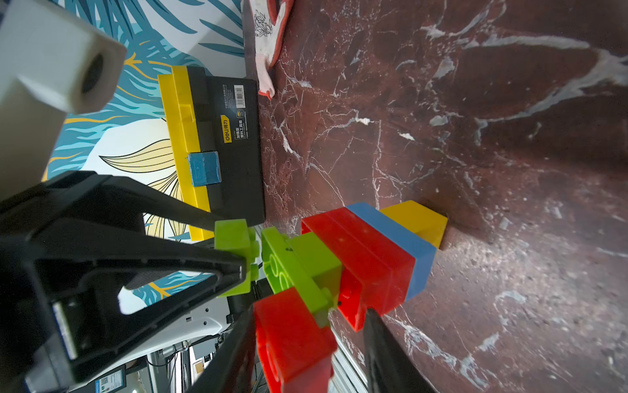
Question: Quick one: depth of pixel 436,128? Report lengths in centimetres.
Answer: 16.1 centimetres.

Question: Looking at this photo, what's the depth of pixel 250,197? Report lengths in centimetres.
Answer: 53.8 centimetres.

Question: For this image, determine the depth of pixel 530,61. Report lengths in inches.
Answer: 4.5 inches.

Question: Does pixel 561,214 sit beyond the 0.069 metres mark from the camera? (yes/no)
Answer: Yes.

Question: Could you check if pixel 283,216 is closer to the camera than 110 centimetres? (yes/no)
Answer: Yes.

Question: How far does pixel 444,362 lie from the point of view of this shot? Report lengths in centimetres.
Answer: 18.9 centimetres.

